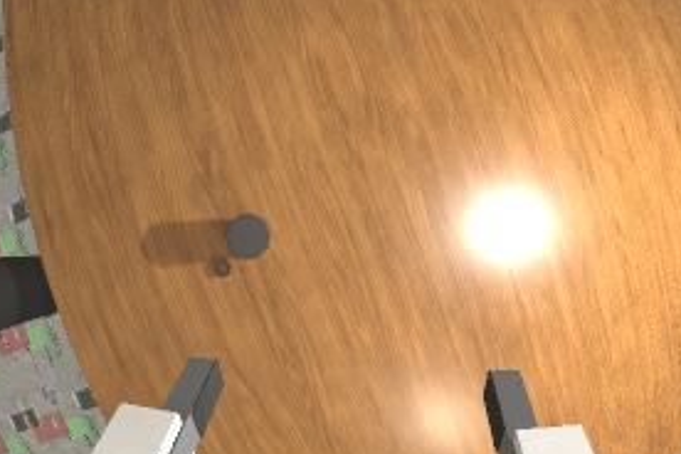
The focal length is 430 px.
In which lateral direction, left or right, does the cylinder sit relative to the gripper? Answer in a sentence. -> I'd say left.
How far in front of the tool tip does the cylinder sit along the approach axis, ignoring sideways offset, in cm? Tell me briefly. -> About 21.7 centimeters along the axis.
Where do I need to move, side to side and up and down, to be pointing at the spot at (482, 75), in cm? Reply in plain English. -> 12.2 centimeters to the right and 7.5 centimeters up in the gripper's own frame.
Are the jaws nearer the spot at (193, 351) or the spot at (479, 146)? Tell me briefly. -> Nearer: the spot at (193, 351)
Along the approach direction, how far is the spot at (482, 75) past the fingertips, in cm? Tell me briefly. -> 41.7 centimeters more.
